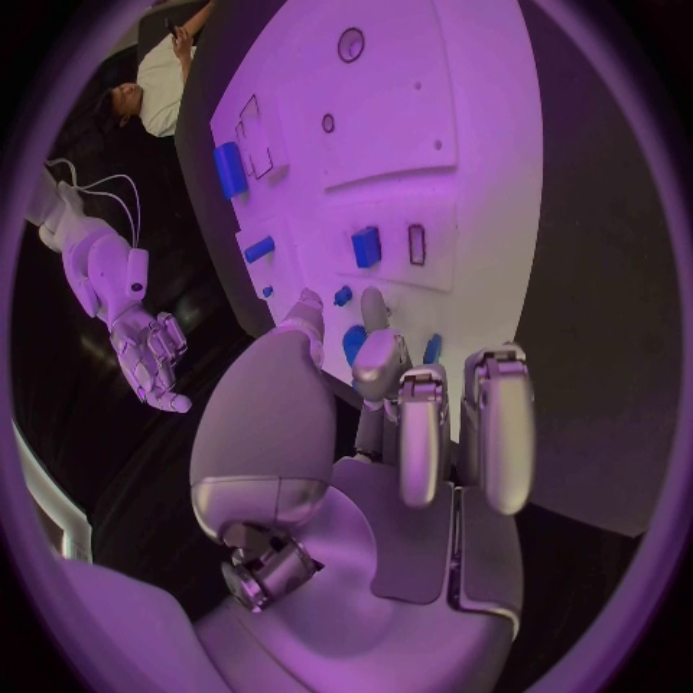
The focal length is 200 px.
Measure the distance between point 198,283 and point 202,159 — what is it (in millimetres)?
903

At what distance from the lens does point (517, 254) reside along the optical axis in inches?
3.59

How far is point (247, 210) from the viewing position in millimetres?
246

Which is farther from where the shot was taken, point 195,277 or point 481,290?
point 195,277

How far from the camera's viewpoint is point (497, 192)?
0.082 m

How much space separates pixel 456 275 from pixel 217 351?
1.396 meters

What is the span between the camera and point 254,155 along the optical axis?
157 millimetres

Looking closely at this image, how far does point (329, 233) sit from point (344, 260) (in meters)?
0.025

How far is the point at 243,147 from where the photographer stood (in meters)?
0.173

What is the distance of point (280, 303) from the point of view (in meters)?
0.294

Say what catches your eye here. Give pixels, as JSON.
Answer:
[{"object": "board", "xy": [435, 117]}]

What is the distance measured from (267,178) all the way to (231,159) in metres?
0.064

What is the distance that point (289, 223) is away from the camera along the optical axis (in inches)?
8.12

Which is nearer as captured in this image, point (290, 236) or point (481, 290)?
point (481, 290)

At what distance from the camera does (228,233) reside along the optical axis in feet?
1.107

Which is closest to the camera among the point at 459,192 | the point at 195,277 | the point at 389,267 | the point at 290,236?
the point at 459,192

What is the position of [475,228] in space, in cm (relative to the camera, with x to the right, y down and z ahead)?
(8.0, -6.1, 10.2)

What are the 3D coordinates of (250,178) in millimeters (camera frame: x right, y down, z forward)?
(-132, -180, 204)
